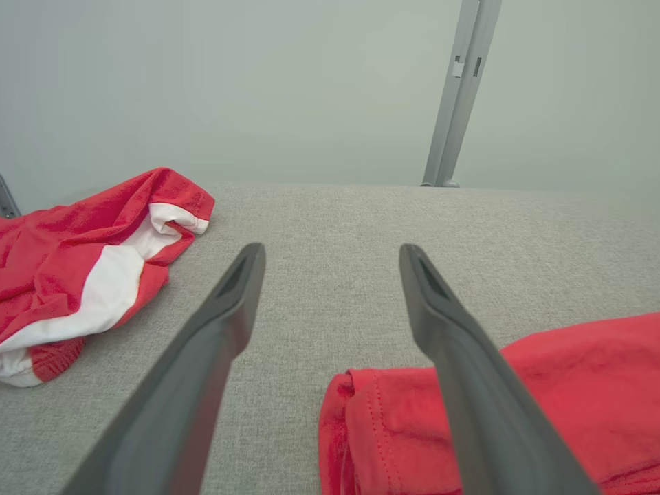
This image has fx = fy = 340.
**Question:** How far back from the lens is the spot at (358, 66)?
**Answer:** ~56.0 centimetres

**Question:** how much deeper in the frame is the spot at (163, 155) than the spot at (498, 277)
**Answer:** ~34.9 centimetres

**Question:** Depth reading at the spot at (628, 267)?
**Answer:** ~30.2 centimetres

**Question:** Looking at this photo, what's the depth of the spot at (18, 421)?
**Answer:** ~16.8 centimetres

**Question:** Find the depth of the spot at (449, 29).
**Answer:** ~53.4 centimetres

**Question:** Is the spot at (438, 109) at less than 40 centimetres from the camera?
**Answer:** No

